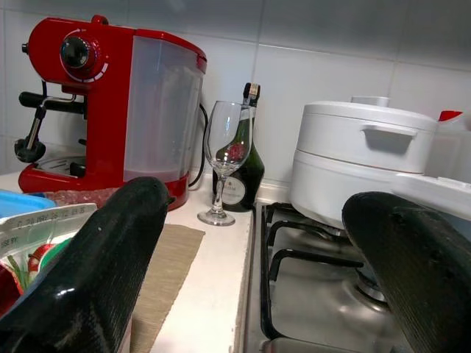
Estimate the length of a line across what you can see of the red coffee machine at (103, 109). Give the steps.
Actual size ~ 32.9 cm
Edge pixels: (19, 99), (197, 122)
Size in the image = sqrt((197 - 19)**2 + (122 - 99)**2) = 179 px
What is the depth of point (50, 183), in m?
0.47
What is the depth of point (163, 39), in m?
0.42
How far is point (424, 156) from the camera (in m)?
0.39
